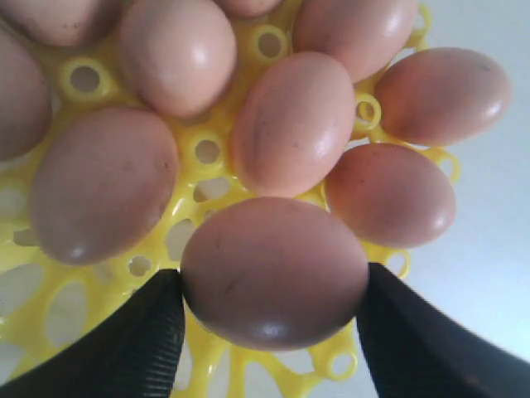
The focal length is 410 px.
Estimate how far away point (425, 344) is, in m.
0.076
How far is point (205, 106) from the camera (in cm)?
14.7
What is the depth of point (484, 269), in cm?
24.9
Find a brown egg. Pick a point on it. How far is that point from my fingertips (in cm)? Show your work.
Where the fingertips would meet: pixel (269, 297), depth ≈ 12.0 cm
Brown egg: pixel (275, 269), depth ≈ 10.1 cm
Forward = object depth − fingertip depth = 10.1 − 12.0 = -1.9 cm
Right of the fingertips ≈ 0.1 cm
Down from the fingertips ≈ -1.2 cm
Distance = √(forward² + right² + down²) = √((-1.9)² + 0.1² + (-1.2)²) = 2.2 cm
